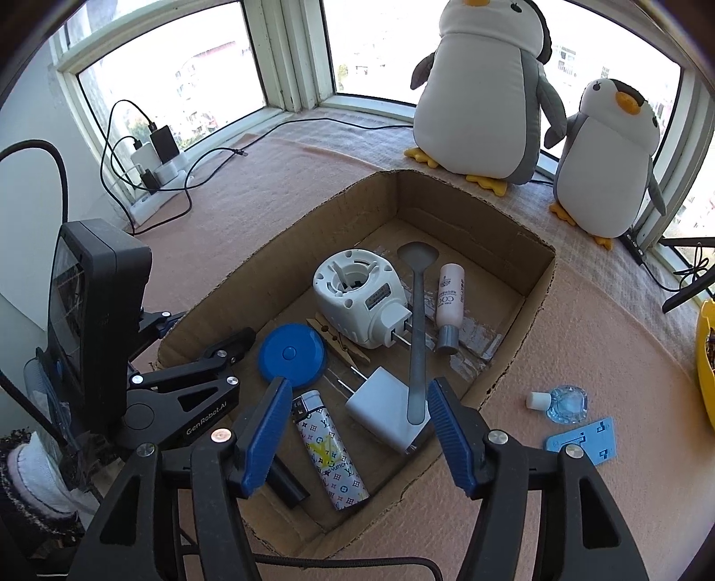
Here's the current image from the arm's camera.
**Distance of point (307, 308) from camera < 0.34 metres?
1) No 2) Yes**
2)

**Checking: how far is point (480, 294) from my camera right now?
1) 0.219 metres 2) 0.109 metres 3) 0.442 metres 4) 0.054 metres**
1)

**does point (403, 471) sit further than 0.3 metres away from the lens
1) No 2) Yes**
1)

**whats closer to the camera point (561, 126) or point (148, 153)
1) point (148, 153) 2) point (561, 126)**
2)

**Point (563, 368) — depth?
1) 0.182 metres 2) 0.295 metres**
1)

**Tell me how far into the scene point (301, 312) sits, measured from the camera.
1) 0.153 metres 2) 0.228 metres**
2)

